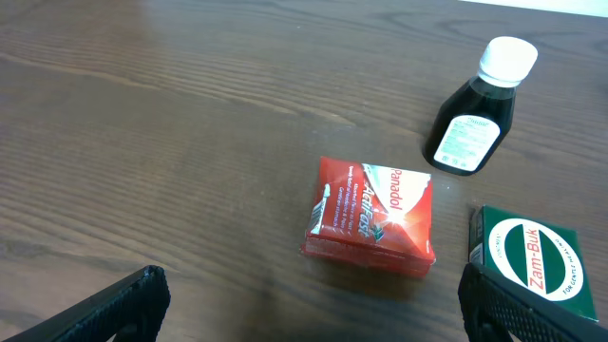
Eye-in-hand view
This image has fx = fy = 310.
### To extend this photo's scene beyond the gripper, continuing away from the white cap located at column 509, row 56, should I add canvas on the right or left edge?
left

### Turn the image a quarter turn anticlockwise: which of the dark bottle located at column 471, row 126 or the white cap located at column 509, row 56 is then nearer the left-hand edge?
the white cap

